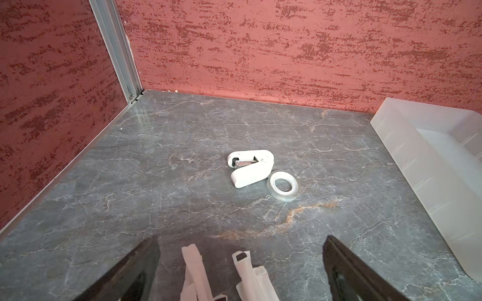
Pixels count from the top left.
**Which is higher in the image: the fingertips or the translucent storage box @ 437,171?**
The translucent storage box @ 437,171 is higher in the image.

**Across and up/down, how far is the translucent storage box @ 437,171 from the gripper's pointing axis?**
It's 26.5 centimeters right and 3.9 centimeters down in the gripper's frame.

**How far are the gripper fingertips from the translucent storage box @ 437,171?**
About 29.6 centimeters straight-line.

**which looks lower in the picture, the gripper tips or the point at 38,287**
The point at 38,287 is lower in the picture.

